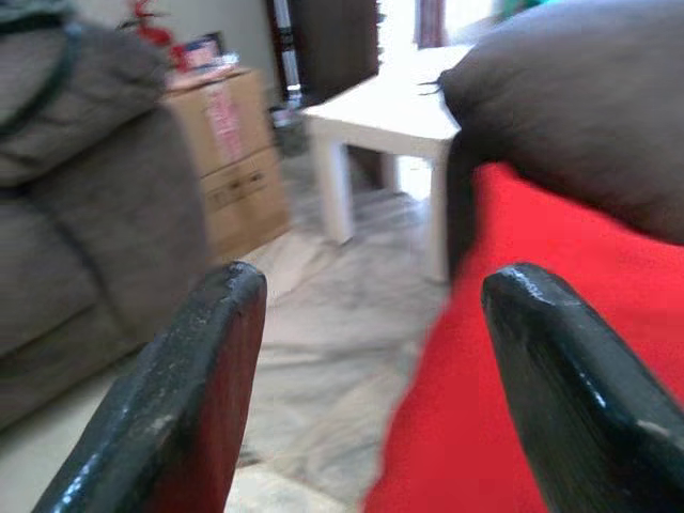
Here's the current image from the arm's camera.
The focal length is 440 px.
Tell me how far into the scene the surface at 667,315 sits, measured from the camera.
274 mm
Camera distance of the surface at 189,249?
789 mm
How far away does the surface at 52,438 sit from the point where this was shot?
794 mm
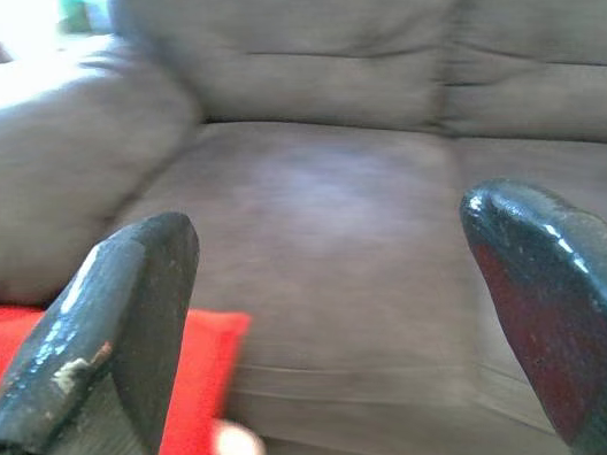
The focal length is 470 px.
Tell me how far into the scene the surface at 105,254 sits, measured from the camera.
70 mm
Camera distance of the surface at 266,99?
870 mm
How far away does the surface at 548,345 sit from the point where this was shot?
75 mm
